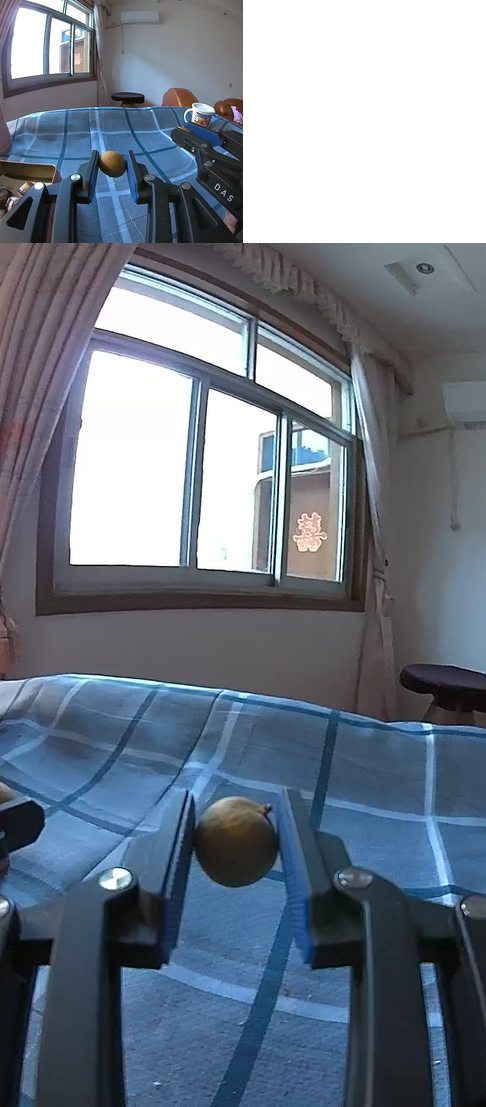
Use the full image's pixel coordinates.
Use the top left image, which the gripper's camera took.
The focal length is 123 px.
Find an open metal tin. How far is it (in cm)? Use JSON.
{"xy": [10, 169], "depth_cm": 16.7}
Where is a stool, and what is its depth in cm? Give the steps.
Pixel: (128, 98)
Edges: (111, 99), (144, 100)
Size in pixels = √((144 - 111)² + (100 - 99)²) = 33 px
True size ≈ 58.5 cm
Depth = focal length × true size / size in pixels = 123 × 58.5 / 33 = 218.0 cm
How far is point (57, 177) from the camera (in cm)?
15.7
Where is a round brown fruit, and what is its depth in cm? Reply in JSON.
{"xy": [112, 166], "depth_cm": 9.9}
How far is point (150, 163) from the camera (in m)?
0.247
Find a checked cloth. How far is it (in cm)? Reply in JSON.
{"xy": [90, 128], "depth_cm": 37.3}
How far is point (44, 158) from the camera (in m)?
0.251
